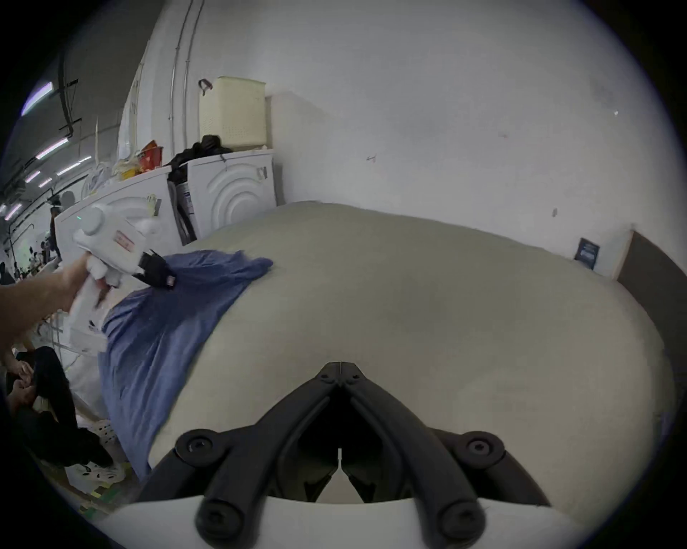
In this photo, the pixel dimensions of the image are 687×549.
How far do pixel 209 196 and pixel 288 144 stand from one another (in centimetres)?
62.9

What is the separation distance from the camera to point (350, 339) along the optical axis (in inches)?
11.44

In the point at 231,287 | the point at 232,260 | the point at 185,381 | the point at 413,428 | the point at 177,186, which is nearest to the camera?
the point at 413,428

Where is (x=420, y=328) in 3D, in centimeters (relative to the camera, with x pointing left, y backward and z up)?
(-12.3, -30.4, -8.6)

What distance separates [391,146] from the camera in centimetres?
85.2

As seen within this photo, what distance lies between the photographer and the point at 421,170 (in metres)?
0.845

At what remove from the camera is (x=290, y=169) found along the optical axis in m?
1.185

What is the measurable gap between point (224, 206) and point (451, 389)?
1108 mm

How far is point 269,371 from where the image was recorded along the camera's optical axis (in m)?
0.240

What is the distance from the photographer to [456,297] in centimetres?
37.0

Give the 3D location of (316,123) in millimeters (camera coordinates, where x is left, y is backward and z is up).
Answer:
(155, -955, 873)

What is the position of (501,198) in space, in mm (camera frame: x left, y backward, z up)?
(-729, -711, 355)

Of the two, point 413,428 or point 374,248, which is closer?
point 413,428

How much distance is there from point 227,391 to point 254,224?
722mm

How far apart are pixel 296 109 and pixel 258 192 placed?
0.580m

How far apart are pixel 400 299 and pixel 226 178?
0.985 m

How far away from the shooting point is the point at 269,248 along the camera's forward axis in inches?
22.51

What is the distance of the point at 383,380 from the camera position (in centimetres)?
23.1

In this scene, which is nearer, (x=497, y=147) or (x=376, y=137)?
(x=497, y=147)

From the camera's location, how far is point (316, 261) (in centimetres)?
49.9

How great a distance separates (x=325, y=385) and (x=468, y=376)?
0.241m

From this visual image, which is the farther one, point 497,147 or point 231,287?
point 497,147

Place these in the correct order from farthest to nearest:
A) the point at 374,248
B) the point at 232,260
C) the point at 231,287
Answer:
the point at 374,248
the point at 232,260
the point at 231,287
